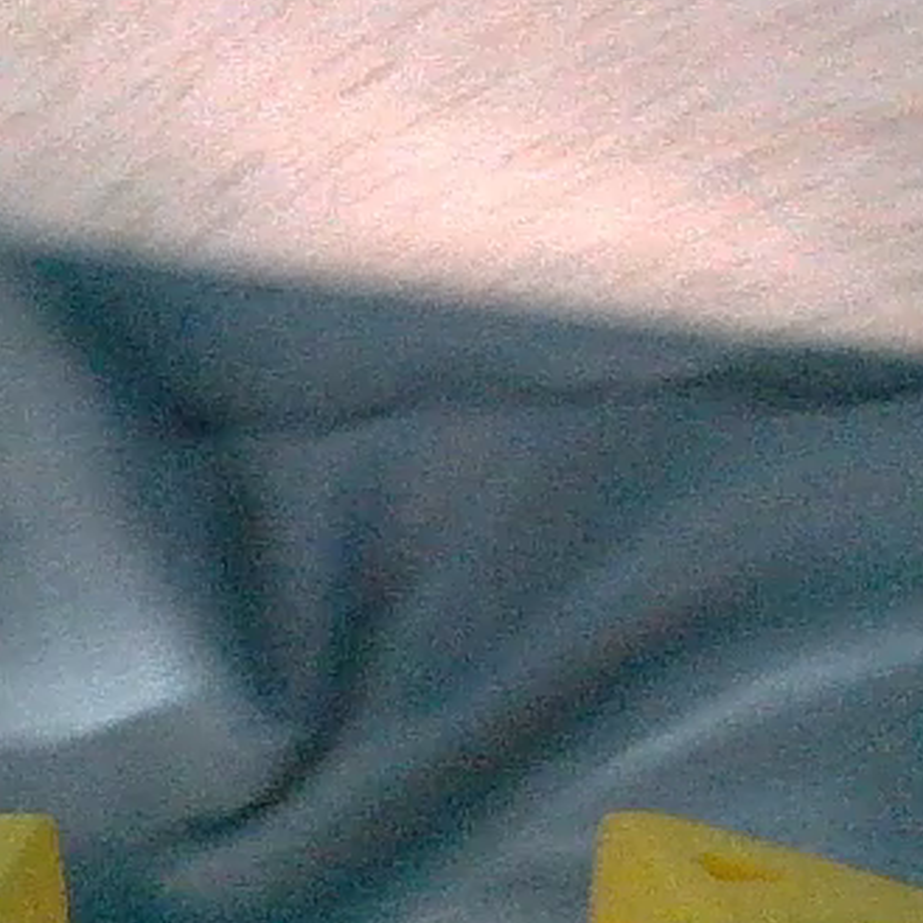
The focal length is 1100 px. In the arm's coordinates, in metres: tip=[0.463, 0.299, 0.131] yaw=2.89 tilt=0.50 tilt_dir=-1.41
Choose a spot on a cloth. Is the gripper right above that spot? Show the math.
Cloth: at (321, 596)
Spot straight below the gripper: (443, 660)
Offset right in the image ≈ -0.022 m
Offset up in the image ≈ 0.011 m
Image right, in the arm's axes = (cos(yaw), sin(yaw)) = (cos(2.89), sin(2.89)) = (-0.969, 0.249)
Image up, in the arm's axes = (-sin(yaw), cos(yaw)) = (-0.249, -0.969)
Move = offset right · image right + offset up · image up = -0.022 · (-0.969, 0.249) + 0.011 · (-0.249, -0.969) = (0.019, -0.016) m
New position = tip + move = (0.463, 0.299) + (0.019, -0.016) = (0.482, 0.283) m
Distance to move = √(0.019² + (-0.016)²) = 0.025 m
Lined up (within 0.02 m)? 0.025 ≥ 0.02, so no
